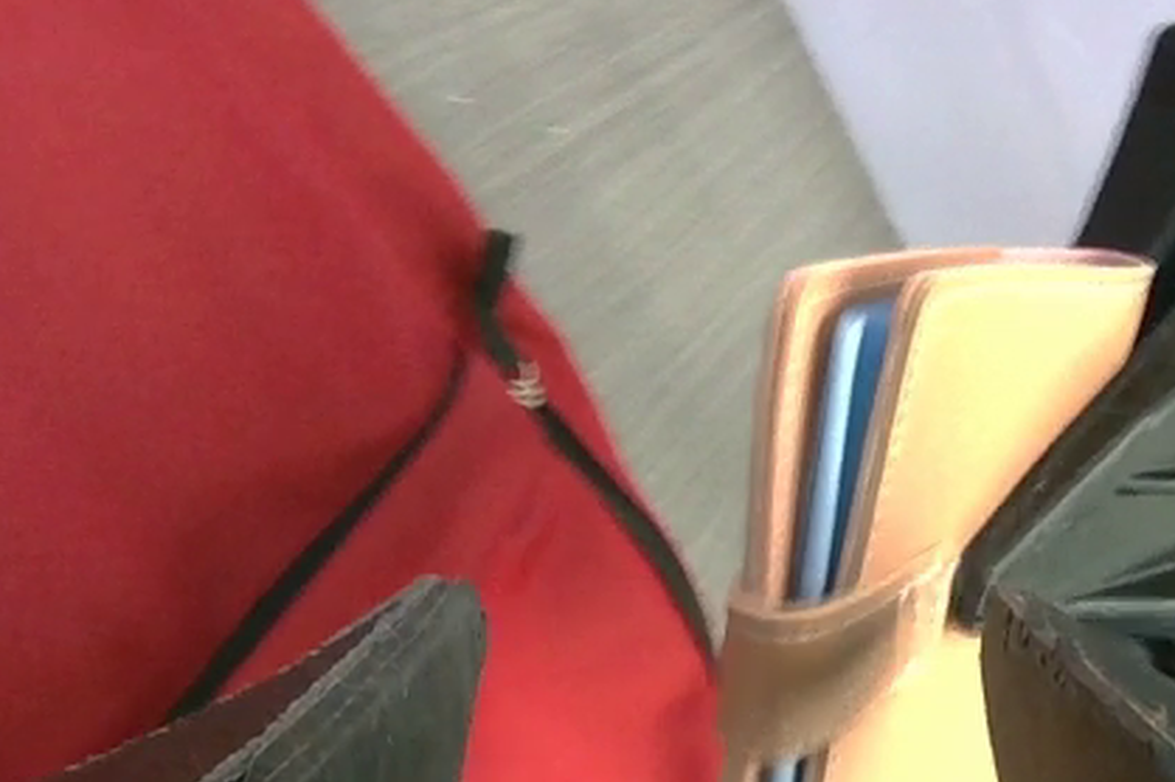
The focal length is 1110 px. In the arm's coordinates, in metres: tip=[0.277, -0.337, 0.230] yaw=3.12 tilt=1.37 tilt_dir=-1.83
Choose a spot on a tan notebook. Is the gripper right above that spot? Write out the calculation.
Tan notebook: at (853, 684)
Where the gripper would land: (728, 602)
Gap right in the picture ≈ 0.012 m
Gap up in the picture ≈ -0.011 m
Picture right, in the arm's axes = (cos(yaw), sin(yaw)) = (cos(3.12), sin(3.12)) = (-1.000, 0.022)
Picture up, in the arm's axes = (-sin(yaw), cos(yaw)) = (-0.022, -1.000)
Move = gap right · picture right + gap up · picture up = 0.012 · (-1.000, 0.022) + (-0.011) · (-0.022, -1.000) = (-0.012, 0.011) m
Goal = tip + move = (0.277, -0.337) + (-0.012, 0.011) = (0.265, -0.326) m
Distance to move = √((-0.012)² + 0.011²) = 0.016 m
Lined up (within 0.02 m)? 0.016 < 0.02, so yes
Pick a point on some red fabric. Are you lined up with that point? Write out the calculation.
Red fabric: at (167, 265)
Where the gripper would land: (728, 602)
Gap right in the picture ≈ -0.041 m
Gap up in the picture ≈ 0.082 m
Picture right, in the arm's axes = (cos(yaw), sin(yaw)) = (cos(3.12), sin(3.12)) = (-1.000, 0.022)
Picture up, in the arm's axes = (-sin(yaw), cos(yaw)) = (-0.022, -1.000)
Move = gap right · picture right + gap up · picture up = -0.041 · (-1.000, 0.022) + 0.082 · (-0.022, -1.000) = (0.039, -0.083) m
Goal = tip + move = (0.277, -0.337) + (0.039, -0.083) = (0.316, -0.420) m
Distance to move = √(0.039² + (-0.083)²) = 0.092 m
Lined up (within 0.02 m)? 0.092 ≥ 0.02, so no
